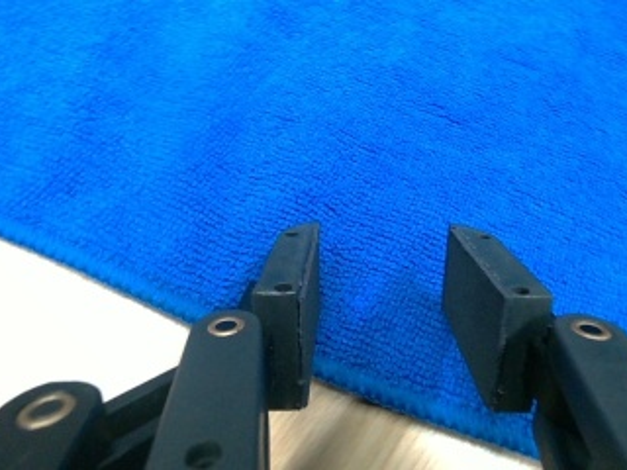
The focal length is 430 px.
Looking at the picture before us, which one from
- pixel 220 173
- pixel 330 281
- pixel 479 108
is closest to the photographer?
pixel 330 281

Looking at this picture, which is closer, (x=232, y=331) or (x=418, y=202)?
(x=232, y=331)

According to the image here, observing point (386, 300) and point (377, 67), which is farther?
point (377, 67)

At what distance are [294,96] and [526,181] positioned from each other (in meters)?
0.091

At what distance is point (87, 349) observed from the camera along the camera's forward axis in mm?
114

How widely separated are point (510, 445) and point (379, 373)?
0.119 ft

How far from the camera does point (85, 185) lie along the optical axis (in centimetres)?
13.5

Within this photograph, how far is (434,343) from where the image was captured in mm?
105

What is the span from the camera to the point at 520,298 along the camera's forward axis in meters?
0.068

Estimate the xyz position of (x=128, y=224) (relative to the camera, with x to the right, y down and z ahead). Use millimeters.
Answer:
(-55, -3, 131)

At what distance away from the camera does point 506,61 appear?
0.595 feet

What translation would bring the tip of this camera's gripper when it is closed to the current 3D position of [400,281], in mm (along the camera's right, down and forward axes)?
(7, 5, 7)

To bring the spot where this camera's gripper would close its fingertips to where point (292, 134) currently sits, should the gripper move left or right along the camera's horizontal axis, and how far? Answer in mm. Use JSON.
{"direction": "left", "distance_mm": 25}

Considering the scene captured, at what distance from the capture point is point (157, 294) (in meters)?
0.120

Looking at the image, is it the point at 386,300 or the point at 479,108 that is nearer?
the point at 386,300

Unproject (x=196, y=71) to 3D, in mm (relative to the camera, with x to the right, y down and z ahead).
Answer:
(-43, -61, 160)

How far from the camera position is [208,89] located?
0.514 feet

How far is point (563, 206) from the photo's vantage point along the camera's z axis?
0.149 m

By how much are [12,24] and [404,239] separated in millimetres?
162

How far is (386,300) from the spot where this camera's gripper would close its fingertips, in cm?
1.4

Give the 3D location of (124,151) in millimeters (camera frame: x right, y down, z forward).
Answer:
(-61, -27, 142)

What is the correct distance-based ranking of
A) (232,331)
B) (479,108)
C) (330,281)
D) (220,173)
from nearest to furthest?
(232,331), (330,281), (220,173), (479,108)

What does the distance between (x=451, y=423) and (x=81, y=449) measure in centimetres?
9.2

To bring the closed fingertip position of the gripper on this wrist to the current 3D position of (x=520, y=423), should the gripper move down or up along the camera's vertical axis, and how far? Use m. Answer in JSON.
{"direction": "down", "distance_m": 0.036}

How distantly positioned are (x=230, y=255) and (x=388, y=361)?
0.053 m

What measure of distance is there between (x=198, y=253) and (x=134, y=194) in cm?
2.9

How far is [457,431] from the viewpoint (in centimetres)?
11.2
